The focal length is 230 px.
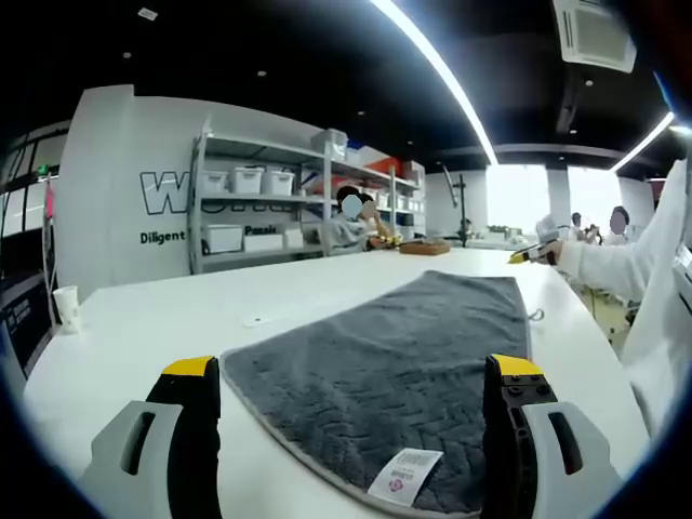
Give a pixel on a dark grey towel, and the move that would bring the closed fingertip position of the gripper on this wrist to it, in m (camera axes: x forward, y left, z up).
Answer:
(400, 357), offset (0.133, -0.063, -0.069)

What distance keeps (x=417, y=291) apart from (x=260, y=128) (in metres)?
3.019

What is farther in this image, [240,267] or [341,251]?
[240,267]

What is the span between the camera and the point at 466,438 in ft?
0.388

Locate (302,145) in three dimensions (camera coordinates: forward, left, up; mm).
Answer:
(3074, 725, 1693)

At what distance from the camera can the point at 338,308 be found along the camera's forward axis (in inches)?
17.87

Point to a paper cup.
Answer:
(67,308)

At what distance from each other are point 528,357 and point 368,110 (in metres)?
3.675

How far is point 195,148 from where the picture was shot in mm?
1912

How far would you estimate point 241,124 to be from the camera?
7.608 ft

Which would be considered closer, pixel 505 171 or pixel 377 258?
pixel 377 258

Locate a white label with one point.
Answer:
(406, 474)

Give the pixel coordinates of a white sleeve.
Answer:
[606,265]

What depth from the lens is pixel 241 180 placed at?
1.850 meters

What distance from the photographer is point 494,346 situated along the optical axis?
9.89 inches

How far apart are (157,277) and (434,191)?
20.932 ft

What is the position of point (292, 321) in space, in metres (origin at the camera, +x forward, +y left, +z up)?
(0.382, 0.102, -0.109)

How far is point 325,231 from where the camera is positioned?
1.878 m

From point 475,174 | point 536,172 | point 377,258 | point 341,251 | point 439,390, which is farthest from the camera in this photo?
point 475,174

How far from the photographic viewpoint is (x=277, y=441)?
0.128 metres

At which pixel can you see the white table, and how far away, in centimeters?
[162,314], 35.5 centimeters

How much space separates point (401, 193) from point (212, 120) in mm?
4181
